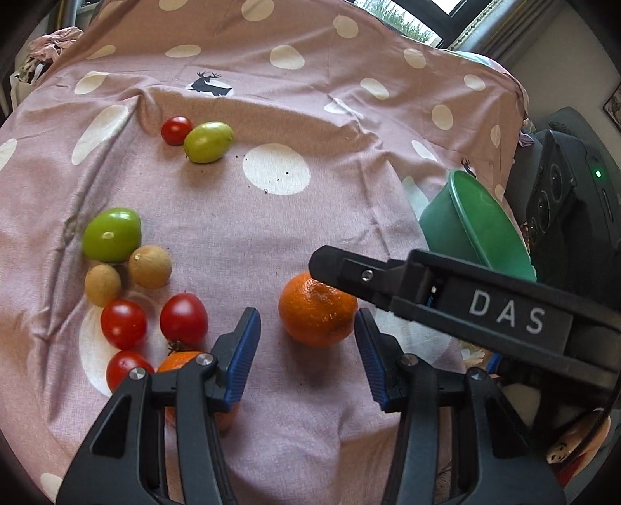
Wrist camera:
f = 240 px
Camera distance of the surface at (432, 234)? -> Depth: 8.0 inches.
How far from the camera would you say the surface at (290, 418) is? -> Somewhere near 4.2 inches.
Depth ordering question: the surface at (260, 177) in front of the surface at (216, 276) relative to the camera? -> no
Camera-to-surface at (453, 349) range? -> 6.0 inches from the camera.
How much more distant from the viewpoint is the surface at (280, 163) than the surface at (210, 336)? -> About 3.7 inches.
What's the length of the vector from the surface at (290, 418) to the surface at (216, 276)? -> They're about 3.8 inches apart.
